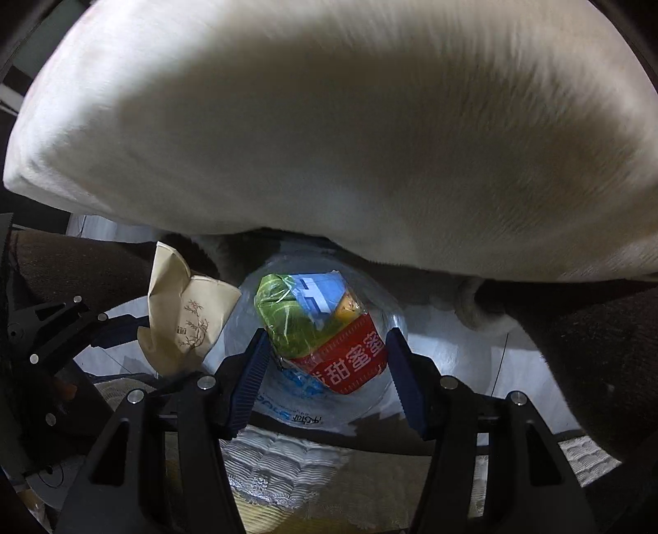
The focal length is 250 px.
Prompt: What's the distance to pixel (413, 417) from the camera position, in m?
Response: Depth: 0.072m.

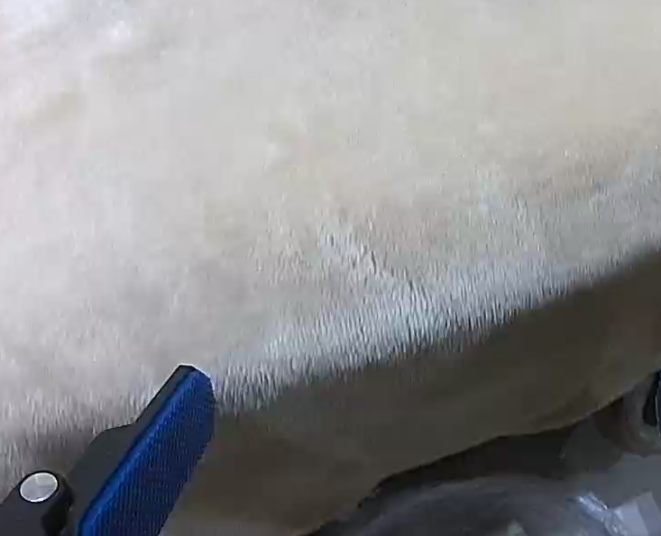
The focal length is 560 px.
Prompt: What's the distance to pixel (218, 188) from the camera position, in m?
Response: Depth: 0.126m.

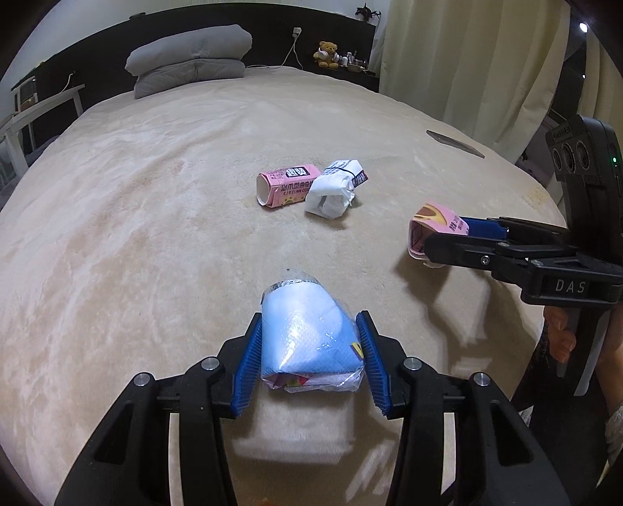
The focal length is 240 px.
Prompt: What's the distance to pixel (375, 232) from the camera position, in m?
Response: Depth: 0.204m.

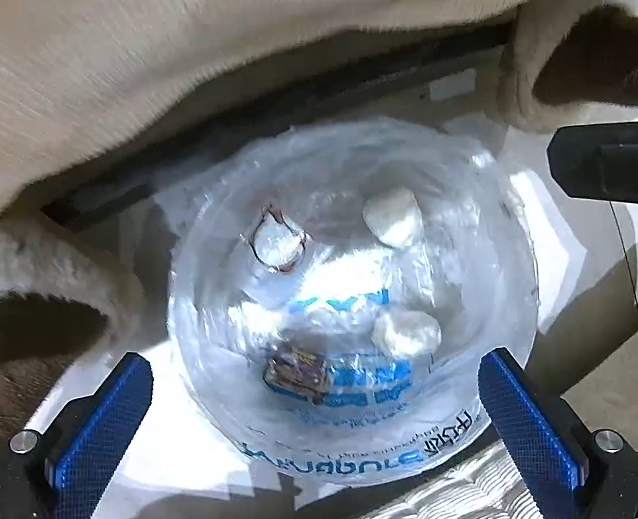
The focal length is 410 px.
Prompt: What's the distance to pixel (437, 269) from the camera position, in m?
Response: Depth: 0.367m.

